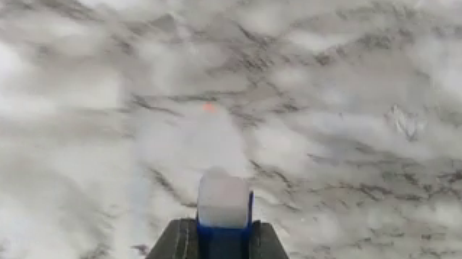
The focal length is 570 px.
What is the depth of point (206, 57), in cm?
18.8
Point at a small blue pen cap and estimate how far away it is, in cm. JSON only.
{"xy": [225, 196], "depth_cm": 12.6}
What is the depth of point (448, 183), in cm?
17.6
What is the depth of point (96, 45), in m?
0.201
